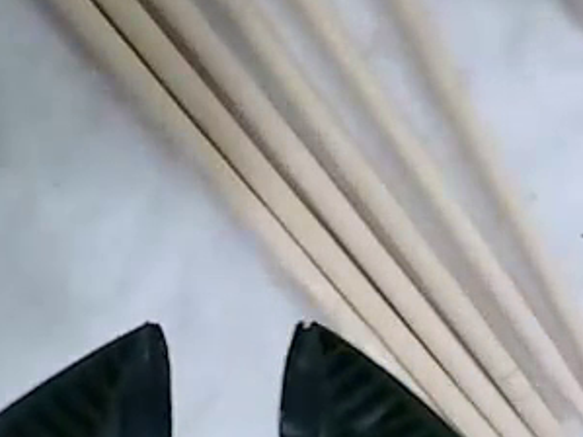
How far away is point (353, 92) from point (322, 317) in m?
0.049

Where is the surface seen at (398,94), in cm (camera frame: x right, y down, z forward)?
(2.3, -2.7, 19.7)

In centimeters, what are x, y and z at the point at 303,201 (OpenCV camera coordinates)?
(0.2, -0.4, 19.2)

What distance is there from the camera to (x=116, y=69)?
0.176m

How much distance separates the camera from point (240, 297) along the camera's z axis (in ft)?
0.625

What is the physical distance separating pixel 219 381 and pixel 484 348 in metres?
0.063

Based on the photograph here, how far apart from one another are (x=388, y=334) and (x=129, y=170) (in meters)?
0.069

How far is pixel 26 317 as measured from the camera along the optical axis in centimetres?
17.6

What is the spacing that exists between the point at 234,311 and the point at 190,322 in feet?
0.033

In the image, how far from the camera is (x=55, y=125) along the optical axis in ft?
0.571

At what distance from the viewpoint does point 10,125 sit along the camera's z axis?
171 mm

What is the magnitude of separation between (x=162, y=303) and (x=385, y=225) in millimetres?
52

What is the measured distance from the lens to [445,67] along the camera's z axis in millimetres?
200

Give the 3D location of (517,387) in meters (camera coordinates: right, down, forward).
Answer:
(0.052, 0.039, 0.215)

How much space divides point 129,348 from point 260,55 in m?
0.082

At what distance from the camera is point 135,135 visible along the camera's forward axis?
180 millimetres

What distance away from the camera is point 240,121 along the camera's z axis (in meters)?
0.185

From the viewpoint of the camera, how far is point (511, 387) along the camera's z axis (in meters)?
0.214
